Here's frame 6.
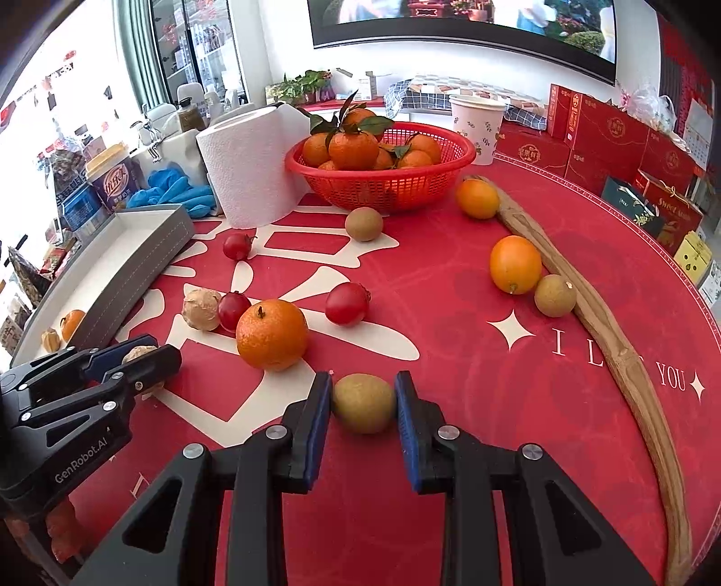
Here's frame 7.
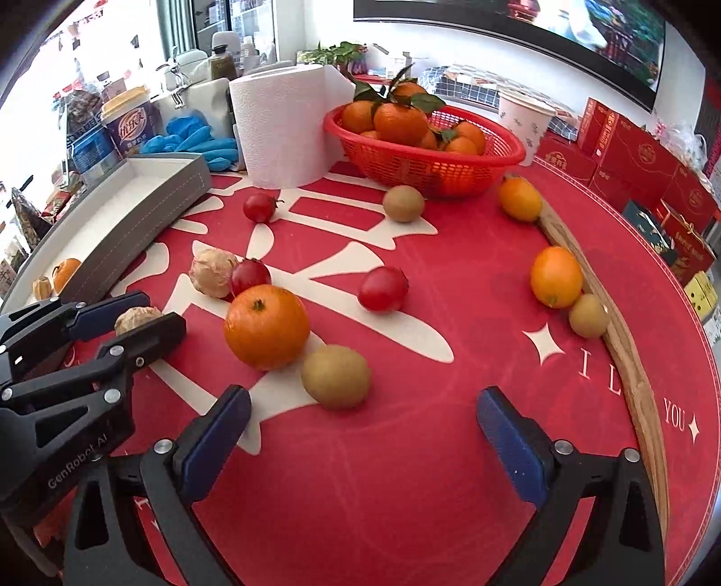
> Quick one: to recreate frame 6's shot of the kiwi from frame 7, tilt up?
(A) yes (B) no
B
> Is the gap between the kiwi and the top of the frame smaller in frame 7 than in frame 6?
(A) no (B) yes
A
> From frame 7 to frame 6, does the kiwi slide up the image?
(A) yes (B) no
A
